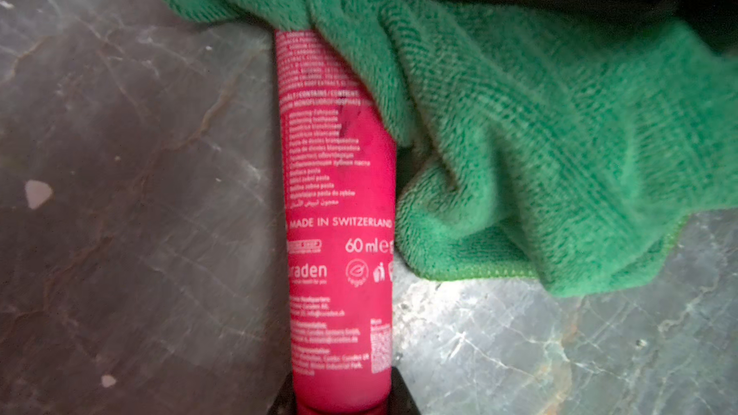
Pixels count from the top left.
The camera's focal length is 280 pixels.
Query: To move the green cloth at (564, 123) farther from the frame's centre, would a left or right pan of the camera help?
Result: left
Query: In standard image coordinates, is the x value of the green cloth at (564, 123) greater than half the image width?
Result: yes
